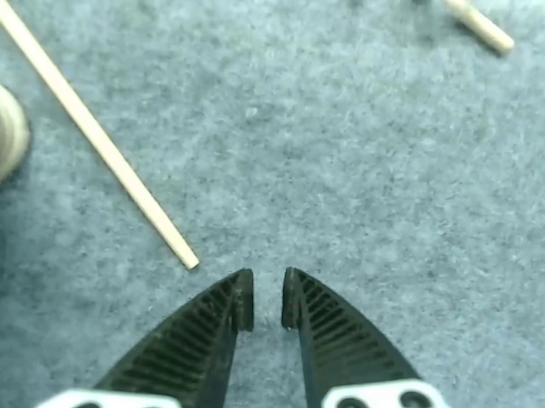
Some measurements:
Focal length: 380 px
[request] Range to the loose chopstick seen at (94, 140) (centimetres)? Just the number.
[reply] 13.1
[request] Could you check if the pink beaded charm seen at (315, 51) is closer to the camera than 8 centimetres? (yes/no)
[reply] Pink beaded charm not found
